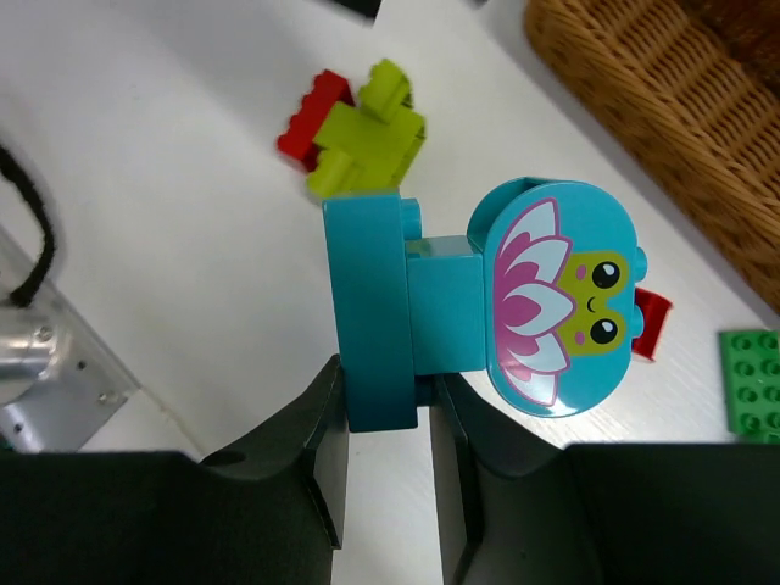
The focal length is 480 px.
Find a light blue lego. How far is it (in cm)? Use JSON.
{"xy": [443, 265], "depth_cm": 11.9}
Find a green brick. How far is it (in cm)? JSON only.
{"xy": [748, 352], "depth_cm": 29.7}
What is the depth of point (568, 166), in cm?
32.6
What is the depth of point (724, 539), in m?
0.03
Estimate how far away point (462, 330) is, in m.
0.12
